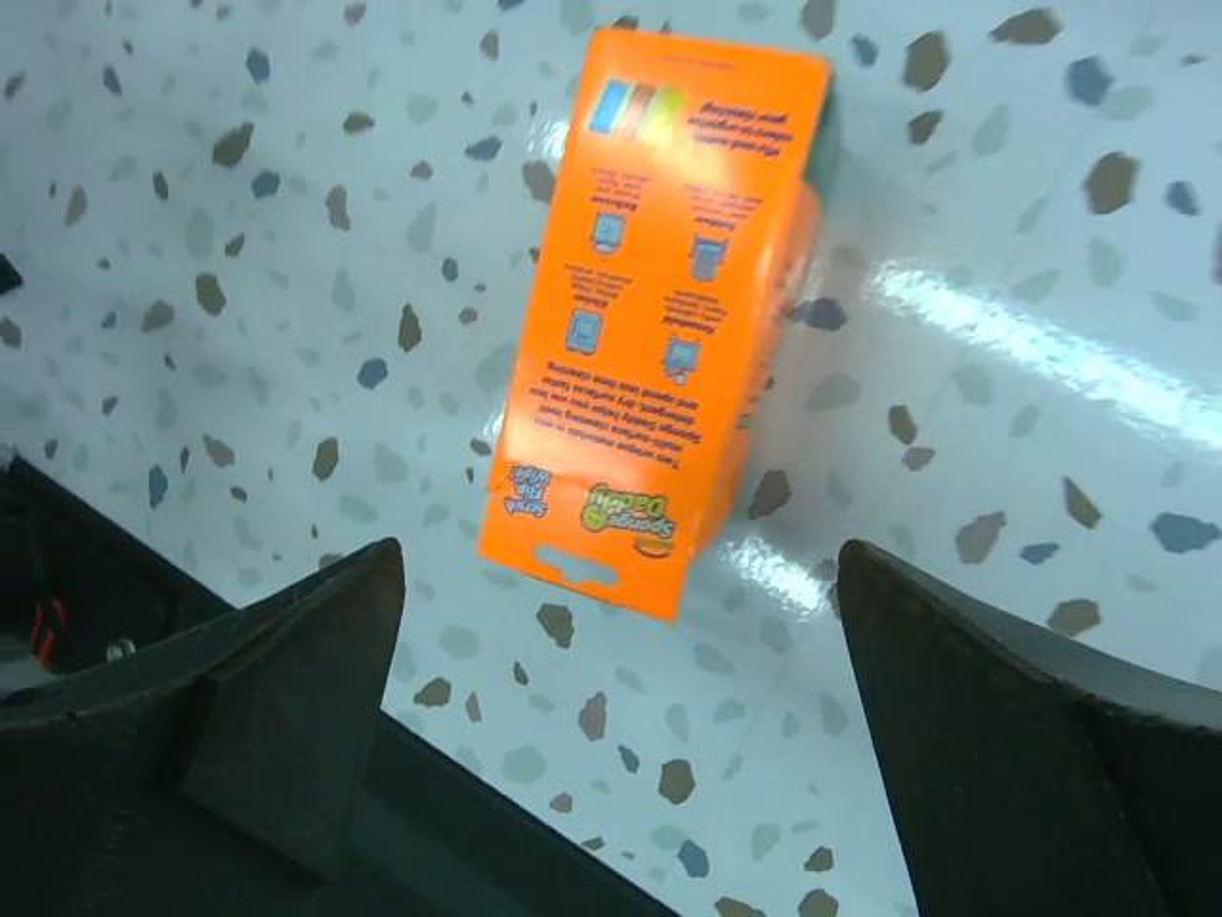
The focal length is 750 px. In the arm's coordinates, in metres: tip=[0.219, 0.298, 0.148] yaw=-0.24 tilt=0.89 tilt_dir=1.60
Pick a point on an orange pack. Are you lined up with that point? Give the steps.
Orange pack: pixel (684, 201)
Where the gripper would land if it went straight down: (698, 527)
Error right in the picture ≈ -0.001 m
Error up in the picture ≈ 0.090 m
Picture right, in the arm's axes = (cos(yaw), sin(yaw)) = (cos(-0.24), sin(-0.24)) = (0.971, -0.238)
Picture up, in the arm's axes = (-sin(yaw), cos(yaw)) = (0.238, 0.971)
Move = error right · picture right + error up · picture up = -0.001 · (0.971, -0.238) + 0.090 · (0.238, 0.971) = (0.020, 0.088) m
New position = tip + move = (0.219, 0.298) + (0.020, 0.088) = (0.239, 0.386) m
Length of the move = √(0.020² + 0.088²) = 0.090 m
Lined up (within 0.02 m)? 0.090 ≥ 0.02, so no
